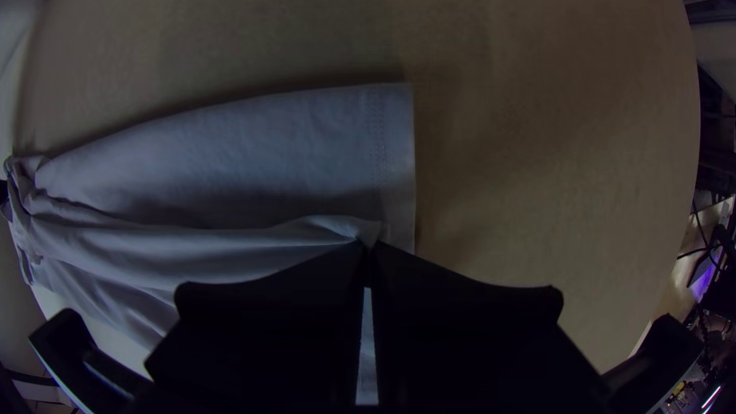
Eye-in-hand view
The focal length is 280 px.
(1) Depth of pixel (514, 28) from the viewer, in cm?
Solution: roughly 9.7 centimetres
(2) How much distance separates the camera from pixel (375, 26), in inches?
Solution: roughly 3.9 inches
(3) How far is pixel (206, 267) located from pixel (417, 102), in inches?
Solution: roughly 5.1 inches
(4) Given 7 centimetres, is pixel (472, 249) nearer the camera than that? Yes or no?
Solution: no
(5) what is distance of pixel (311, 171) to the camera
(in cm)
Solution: roughly 10.7 centimetres
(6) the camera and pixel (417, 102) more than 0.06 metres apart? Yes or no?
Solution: yes
